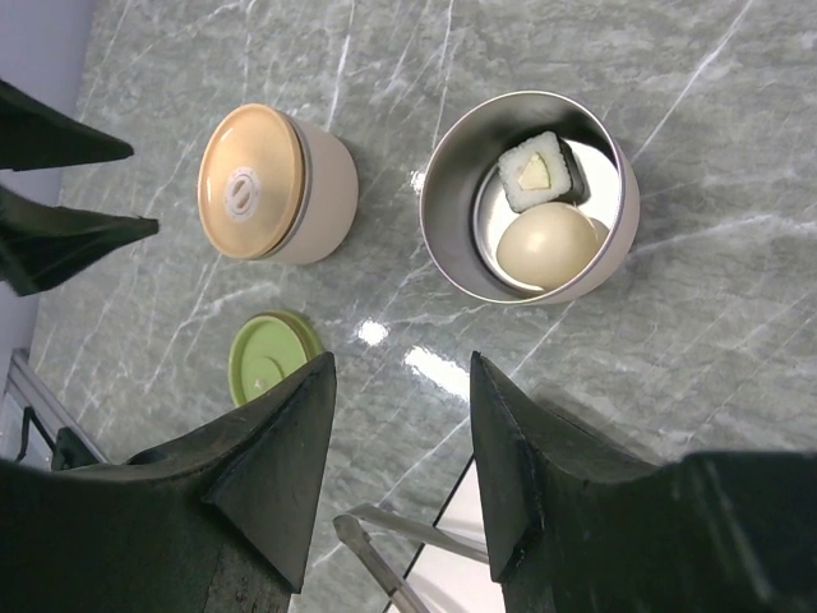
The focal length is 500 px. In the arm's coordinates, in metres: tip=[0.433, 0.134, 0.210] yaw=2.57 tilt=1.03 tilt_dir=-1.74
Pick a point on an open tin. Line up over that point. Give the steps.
Open tin: at (447, 217)
Going straight down, the gripper lands at: (581, 343)
Offset right in the image ~ -0.072 m
Offset up in the image ~ 0.079 m
Image right, in the arm's axes = (cos(yaw), sin(yaw)) = (cos(2.57), sin(2.57)) = (-0.841, 0.541)
Image up, in the arm's axes = (-sin(yaw), cos(yaw)) = (-0.541, -0.841)
Move = offset right * image right + offset up * image up = -0.072 * (-0.841, 0.541) + 0.079 * (-0.541, -0.841) = (0.018, -0.105) m
New position = tip + move = (0.433, 0.134) + (0.018, -0.105) = (0.451, 0.029) m
Distance to move = sqrt(0.018**2 + (-0.105)**2) = 0.107 m
Lined up before moving (within 0.02 m)? 0.107 >= 0.02, so no
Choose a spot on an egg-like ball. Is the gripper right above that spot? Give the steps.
Egg-like ball: at (547, 245)
Going straight down, the gripper lands at: (581, 343)
Offset right in the image ~ -0.006 m
Offset up in the image ~ 0.056 m
Image right, in the arm's axes = (cos(yaw), sin(yaw)) = (cos(2.57), sin(2.57)) = (-0.841, 0.541)
Image up, in the arm's axes = (-sin(yaw), cos(yaw)) = (-0.541, -0.841)
Move = offset right * image right + offset up * image up = -0.006 * (-0.841, 0.541) + 0.056 * (-0.541, -0.841) = (-0.025, -0.050) m
New position = tip + move = (0.433, 0.134) + (-0.025, -0.050) = (0.408, 0.084) m
Distance to move = sqrt((-0.025)**2 + (-0.050)**2) = 0.056 m
Lined up (within 0.02 m)? 0.056 >= 0.02, so no
